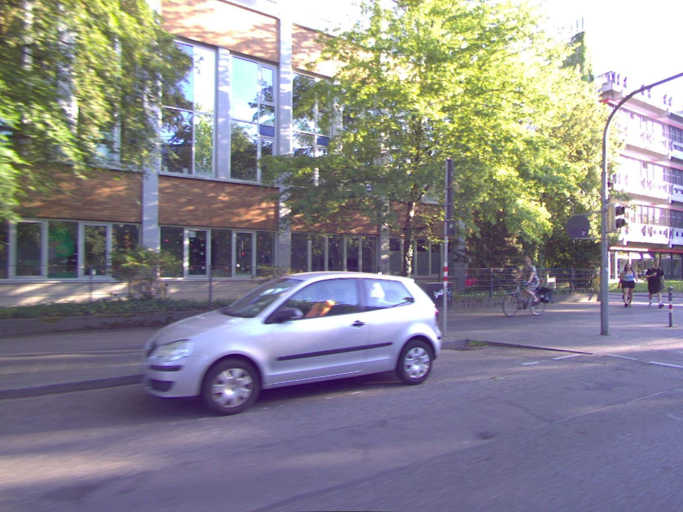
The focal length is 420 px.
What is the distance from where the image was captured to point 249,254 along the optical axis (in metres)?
18.9

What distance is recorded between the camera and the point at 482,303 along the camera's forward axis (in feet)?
49.6

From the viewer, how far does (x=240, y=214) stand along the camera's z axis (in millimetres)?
15032

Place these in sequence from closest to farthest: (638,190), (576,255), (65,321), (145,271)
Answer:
(65,321) < (145,271) < (576,255) < (638,190)

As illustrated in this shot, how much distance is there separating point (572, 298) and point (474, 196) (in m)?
11.3

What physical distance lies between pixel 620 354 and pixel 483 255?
36.1 feet

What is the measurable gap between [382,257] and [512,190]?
590 centimetres

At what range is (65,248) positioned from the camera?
12.6 m

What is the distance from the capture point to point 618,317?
11864 millimetres

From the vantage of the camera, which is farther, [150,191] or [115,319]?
[150,191]

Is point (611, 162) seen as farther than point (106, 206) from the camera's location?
Yes

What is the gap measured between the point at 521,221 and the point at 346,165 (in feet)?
21.5

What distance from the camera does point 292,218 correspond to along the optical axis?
13.3 m

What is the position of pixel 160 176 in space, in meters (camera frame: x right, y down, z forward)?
(-5.84, -2.47, 13.72)

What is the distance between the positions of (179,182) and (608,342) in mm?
12805

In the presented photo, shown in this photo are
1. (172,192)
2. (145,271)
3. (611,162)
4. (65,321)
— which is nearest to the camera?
(65,321)

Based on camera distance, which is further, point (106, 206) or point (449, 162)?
point (106, 206)

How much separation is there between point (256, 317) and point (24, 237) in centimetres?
1428

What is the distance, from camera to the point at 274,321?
15.4ft

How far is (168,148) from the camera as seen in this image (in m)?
11.1

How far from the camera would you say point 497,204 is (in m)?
12.3

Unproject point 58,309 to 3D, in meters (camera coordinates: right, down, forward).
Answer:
(-6.11, 1.11, 9.17)

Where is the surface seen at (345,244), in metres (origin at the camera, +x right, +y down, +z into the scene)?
(0.22, -0.56, 21.45)
